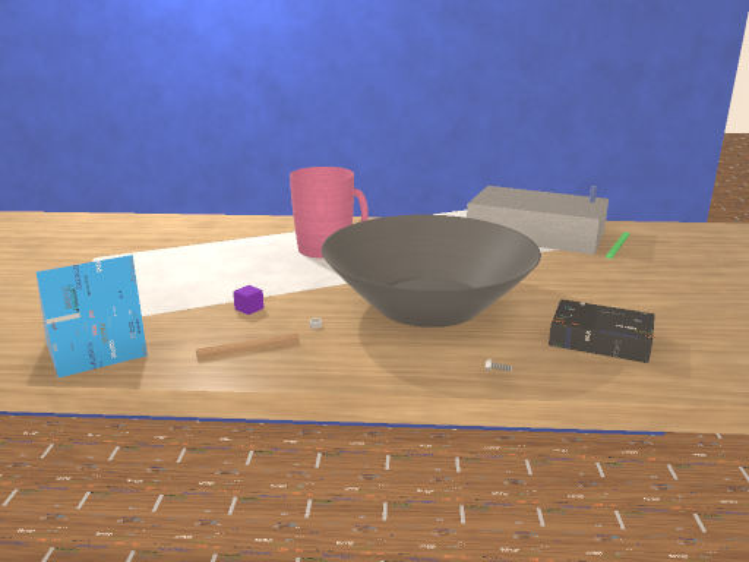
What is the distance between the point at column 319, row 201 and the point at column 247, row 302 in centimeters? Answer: 20.1 cm.
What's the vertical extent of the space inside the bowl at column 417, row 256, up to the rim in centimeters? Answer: 6.5 cm.
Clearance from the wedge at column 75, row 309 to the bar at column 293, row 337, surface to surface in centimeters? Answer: 5.0 cm.
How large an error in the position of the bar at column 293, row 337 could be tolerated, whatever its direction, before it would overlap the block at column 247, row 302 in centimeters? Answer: 7.5 cm.
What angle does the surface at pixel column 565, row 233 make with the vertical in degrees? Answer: 0 degrees.
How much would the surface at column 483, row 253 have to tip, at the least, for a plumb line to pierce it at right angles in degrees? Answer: 48 degrees.
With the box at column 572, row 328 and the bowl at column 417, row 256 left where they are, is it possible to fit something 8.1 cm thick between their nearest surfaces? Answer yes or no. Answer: No.
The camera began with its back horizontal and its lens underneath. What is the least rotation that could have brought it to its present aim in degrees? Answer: 67 degrees.
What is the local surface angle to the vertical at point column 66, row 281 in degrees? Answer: 0 degrees.
